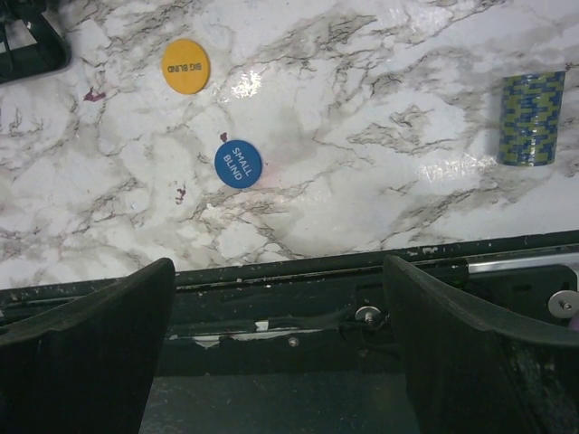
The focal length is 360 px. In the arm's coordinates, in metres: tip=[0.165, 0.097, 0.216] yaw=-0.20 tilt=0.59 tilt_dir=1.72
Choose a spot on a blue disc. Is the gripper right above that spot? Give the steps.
Blue disc: at (238, 160)
Going straight down, the gripper lands at: (335, 173)
Offset right in the image ≈ -0.095 m
Offset up in the image ≈ 0.012 m
Image right, in the arm's axes = (cos(yaw), sin(yaw)) = (cos(-0.20), sin(-0.20)) = (0.980, -0.199)
Image up, in the arm's axes = (-sin(yaw), cos(yaw)) = (0.199, 0.980)
Move = offset right × image right + offset up × image up = -0.095 × (0.980, -0.199) + 0.012 × (0.199, 0.980) = (-0.091, 0.031) m
Goal = tip + move = (0.165, 0.097) + (-0.091, 0.031) = (0.074, 0.128) m
Distance to move = √((-0.091)² + 0.031²) = 0.096 m
Lined up (within 0.02 m)? 0.096 ≥ 0.02, so no
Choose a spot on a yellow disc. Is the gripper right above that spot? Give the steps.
Yellow disc: at (185, 61)
Going straight down, the gripper lands at: (335, 173)
Offset right in the image ≈ -0.140 m
Offset up in the image ≈ 0.105 m
Image right, in the arm's axes = (cos(yaw), sin(yaw)) = (cos(-0.20), sin(-0.20)) = (0.980, -0.199)
Image up, in the arm's axes = (-sin(yaw), cos(yaw)) = (0.199, 0.980)
Move = offset right × image right + offset up × image up = -0.140 × (0.980, -0.199) + 0.105 × (0.199, 0.980) = (-0.116, 0.131) m
Goal = tip + move = (0.165, 0.097) + (-0.116, 0.131) = (0.049, 0.228) m
Distance to move = √((-0.116)² + 0.131²) = 0.175 m
Lined up (within 0.02 m)? 0.175 ≥ 0.02, so no
